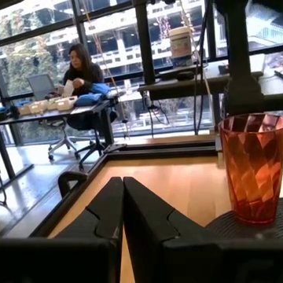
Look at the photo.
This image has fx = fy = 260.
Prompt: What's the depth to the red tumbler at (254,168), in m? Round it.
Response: 0.39m

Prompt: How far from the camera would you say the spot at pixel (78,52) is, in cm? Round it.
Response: 274cm

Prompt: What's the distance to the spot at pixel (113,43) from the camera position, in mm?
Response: 3240mm

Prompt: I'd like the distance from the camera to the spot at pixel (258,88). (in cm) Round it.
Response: 61cm

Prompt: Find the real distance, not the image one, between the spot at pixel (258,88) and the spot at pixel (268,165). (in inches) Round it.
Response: 11in

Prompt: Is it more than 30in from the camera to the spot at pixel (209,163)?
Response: no

